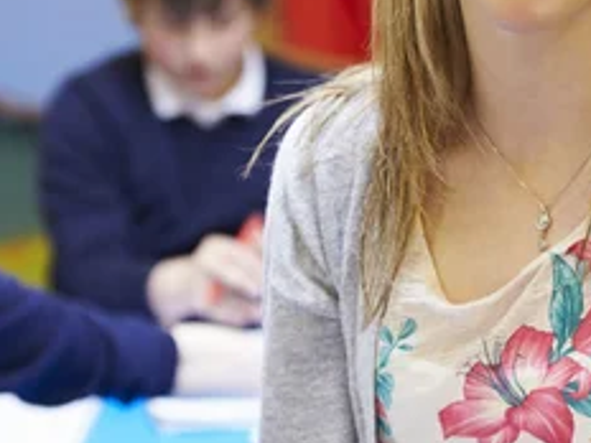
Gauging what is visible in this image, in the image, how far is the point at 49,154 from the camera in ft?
9.96

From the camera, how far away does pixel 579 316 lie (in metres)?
1.42

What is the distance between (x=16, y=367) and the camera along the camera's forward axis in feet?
7.14

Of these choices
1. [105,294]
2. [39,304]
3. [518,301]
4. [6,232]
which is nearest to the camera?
[518,301]

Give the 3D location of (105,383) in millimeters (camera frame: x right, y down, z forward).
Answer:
(-209, 178, 2249)

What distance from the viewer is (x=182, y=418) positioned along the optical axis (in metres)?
2.41

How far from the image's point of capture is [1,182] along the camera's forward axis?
5.73m

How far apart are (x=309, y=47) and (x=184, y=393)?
8.64ft

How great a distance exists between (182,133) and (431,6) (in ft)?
5.17

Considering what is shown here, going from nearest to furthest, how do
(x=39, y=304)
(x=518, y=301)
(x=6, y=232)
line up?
(x=518, y=301) < (x=39, y=304) < (x=6, y=232)

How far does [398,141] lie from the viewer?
148 cm

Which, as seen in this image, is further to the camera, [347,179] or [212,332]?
[212,332]

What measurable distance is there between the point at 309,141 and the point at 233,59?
1458mm

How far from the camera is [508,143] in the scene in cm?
149

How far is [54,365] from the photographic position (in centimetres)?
219

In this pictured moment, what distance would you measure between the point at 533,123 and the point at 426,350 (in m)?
0.18

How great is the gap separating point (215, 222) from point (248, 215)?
0.17ft

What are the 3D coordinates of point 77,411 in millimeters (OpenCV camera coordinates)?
(-262, 229, 2462)

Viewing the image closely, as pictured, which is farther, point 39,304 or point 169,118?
point 169,118

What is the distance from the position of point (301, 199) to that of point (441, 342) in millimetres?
161

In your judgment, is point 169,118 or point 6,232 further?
point 6,232

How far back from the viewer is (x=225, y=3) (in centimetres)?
290

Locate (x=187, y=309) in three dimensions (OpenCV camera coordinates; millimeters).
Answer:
(-142, 116, 2684)
